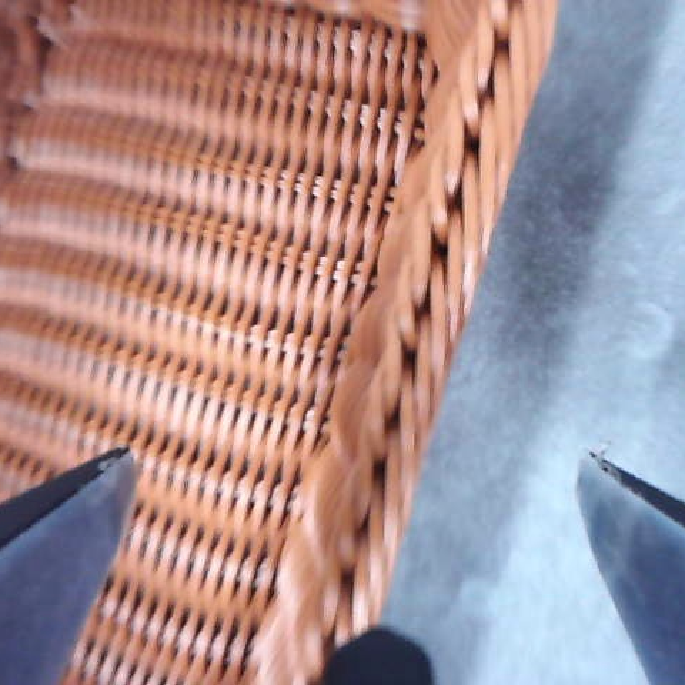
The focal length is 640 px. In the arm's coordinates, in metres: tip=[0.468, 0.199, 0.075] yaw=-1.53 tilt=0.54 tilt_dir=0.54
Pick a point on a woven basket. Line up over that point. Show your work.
Woven basket: pixel (199, 220)
Where the gripper would land: (370, 464)
Error right in the picture ~ -0.067 m
Error up in the picture ~ 0.068 m
Picture right, in the arm's axes = (cos(yaw), sin(yaw)) = (cos(-1.53), sin(-1.53)) = (0.041, -0.999)
Picture up, in the arm's axes = (-sin(yaw), cos(yaw)) = (0.999, 0.041)
Move = error right * picture right + error up * picture up = -0.067 * (0.041, -0.999) + 0.068 * (0.999, 0.041) = (0.065, 0.070) m
Target = tip + move = (0.468, 0.199) + (0.065, 0.070) = (0.533, 0.269) m
Distance to move = sqrt(0.065**2 + 0.070**2) = 0.096 m
Lined up already (within 0.02 m)? 0.096 >= 0.02, so no
